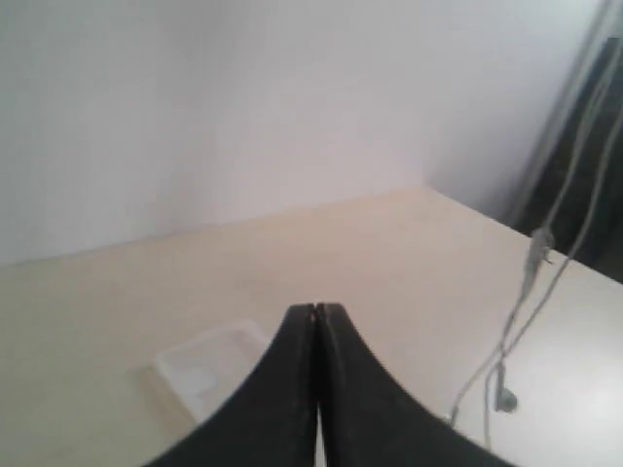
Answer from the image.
Q1. Depth reading at the case located at (209,361) in m? Just the number.
A1. 0.497

Q2. Compare the point at (25,399) with the point at (313,117): which one is closer to the camera?
A2. point at (25,399)

Q3. How far is the case located at (209,361) to the point at (106,84) in m? Just the number.
A3. 0.328

Q4. So how far away from us is the point at (88,437) in this picture in m? Just the number.
A4. 0.395

